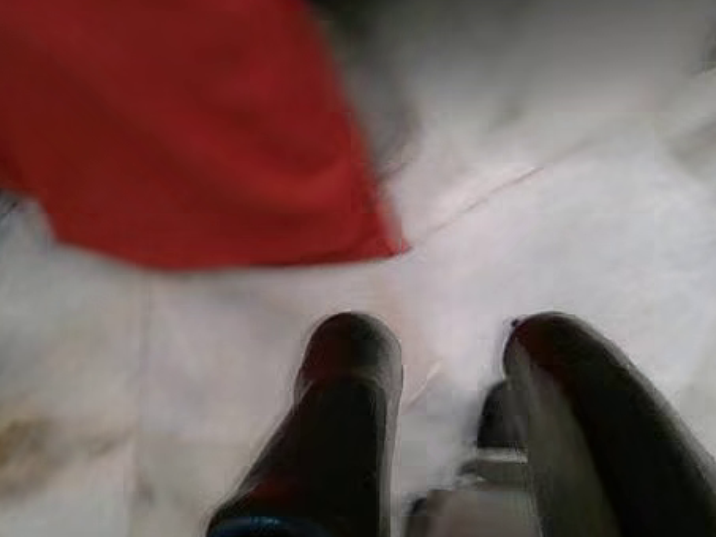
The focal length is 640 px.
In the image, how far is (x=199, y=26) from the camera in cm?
36.7

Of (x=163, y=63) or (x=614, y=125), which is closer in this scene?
(x=163, y=63)

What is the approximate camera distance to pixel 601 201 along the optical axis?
0.616 meters

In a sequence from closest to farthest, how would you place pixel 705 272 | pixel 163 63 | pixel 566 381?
pixel 566 381
pixel 163 63
pixel 705 272

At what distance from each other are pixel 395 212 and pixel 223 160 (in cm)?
24.0

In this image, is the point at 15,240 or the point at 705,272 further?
the point at 15,240

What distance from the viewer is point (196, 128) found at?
43.5 cm

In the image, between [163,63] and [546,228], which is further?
[546,228]

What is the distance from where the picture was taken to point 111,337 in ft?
2.486

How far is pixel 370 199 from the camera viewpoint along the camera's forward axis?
59.3cm

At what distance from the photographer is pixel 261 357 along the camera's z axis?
0.688 m

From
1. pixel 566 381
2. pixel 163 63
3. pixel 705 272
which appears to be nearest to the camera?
pixel 566 381

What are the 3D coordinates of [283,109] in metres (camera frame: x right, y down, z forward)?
(-0.053, -0.112, 0.452)

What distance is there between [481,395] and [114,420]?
42.6 centimetres

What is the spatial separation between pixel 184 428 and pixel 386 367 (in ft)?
2.193

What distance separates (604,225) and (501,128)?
0.140m

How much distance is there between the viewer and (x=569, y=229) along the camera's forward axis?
2.033 ft

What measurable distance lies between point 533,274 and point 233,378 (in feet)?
1.102

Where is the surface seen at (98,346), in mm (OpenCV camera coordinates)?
(-312, 95, 762)

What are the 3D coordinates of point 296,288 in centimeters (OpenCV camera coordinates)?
(-6.6, 2.2, 68.5)

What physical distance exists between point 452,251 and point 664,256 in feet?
0.644

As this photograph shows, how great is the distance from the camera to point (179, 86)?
0.399 metres

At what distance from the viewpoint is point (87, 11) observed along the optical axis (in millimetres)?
339
